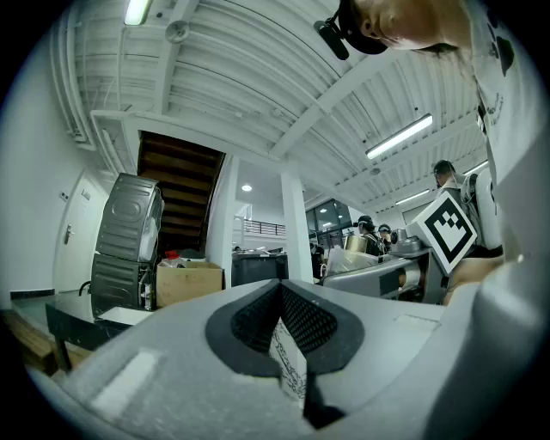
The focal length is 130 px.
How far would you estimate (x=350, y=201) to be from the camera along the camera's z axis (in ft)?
11.05

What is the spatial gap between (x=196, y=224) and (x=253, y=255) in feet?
5.31

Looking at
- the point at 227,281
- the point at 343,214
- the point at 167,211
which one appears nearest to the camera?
the point at 227,281

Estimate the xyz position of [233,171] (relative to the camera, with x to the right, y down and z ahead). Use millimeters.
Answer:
(-591, -632, 1643)

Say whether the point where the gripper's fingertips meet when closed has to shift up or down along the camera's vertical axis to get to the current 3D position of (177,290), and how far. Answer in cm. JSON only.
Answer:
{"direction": "down", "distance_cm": 48.7}

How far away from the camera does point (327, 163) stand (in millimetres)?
2324

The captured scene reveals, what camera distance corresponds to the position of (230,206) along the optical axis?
1.46m

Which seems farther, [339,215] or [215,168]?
[339,215]

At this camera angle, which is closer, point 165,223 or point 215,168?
point 215,168

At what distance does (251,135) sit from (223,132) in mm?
411

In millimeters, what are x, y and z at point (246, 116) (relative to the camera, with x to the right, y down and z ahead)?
(-402, -1322, 1406)

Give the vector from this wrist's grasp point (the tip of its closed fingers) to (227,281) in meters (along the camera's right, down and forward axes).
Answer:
(-0.503, 0.574, 1.056)

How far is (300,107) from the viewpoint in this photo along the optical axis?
4.381 ft

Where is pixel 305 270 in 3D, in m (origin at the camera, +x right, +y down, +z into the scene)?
(0.346, 0.639, 1.509)

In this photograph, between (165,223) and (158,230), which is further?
(165,223)

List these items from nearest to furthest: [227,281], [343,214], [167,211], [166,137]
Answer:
[227,281] → [166,137] → [167,211] → [343,214]

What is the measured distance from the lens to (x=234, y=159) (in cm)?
171.7

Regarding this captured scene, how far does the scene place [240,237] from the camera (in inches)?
101.58

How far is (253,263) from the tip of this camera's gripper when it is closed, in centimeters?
150.6

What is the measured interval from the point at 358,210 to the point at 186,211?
4.74 m

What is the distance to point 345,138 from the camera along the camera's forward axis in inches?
69.22

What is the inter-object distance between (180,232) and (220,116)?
2.25 meters

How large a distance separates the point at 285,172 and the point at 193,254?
1.92 meters

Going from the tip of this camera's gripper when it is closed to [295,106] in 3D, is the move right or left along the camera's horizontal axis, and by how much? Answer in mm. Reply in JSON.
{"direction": "right", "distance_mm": 214}

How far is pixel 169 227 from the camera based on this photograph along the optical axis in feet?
7.19

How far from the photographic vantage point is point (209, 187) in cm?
204.1

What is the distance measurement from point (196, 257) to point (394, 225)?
6.12 m
